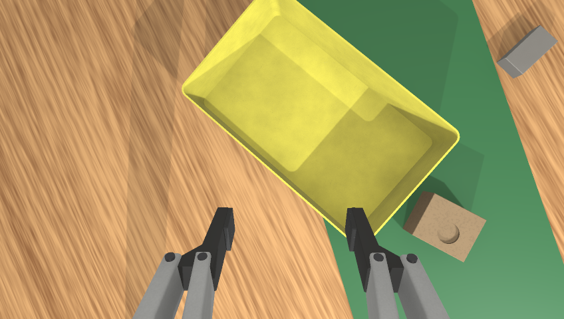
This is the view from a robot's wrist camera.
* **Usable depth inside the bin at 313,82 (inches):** 3
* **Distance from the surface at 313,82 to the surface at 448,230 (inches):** 10
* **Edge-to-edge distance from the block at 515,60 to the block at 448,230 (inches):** 7
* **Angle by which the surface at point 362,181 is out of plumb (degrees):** 90
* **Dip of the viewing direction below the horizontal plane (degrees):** 85
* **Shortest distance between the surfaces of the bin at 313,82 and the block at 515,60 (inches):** 5
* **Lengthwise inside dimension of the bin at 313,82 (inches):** 11
